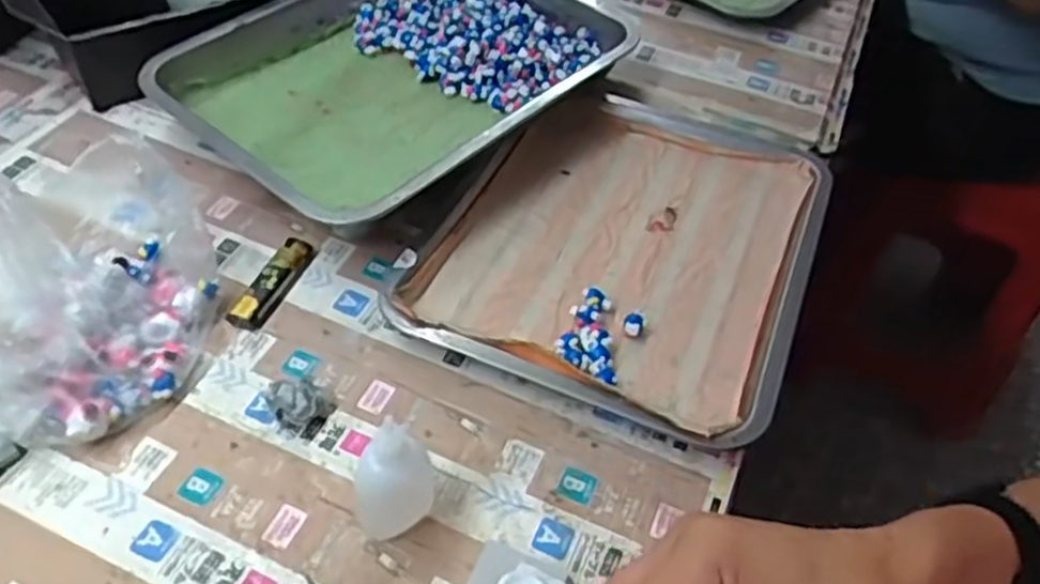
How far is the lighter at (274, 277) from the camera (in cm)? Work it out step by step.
Edge pixels: (306, 241), (237, 327)
True size ≈ 7.6 cm
Size in pixels = √((306 - 237)² + (327 - 241)²) = 110 px
Focal length ≈ 790 px
Distance = focal length × true size / size in pixels = 790 × 7.6 / 110 = 54.6 cm
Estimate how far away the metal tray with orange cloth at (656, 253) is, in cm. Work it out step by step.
Edge pixels: (382, 289), (771, 418)
True size ≈ 30.7 cm
Size in pixels = √((771 - 382)² + (418 - 289)²) = 410 px
Distance = focal length × true size / size in pixels = 790 × 30.7 / 410 = 59.2 cm
